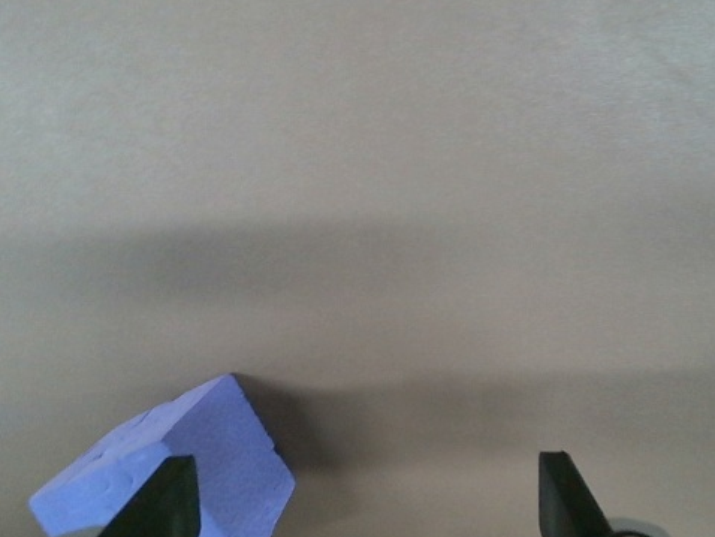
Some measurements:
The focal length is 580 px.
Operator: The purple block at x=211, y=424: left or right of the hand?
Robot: left
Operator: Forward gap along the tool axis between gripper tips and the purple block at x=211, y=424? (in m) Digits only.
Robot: 0.056
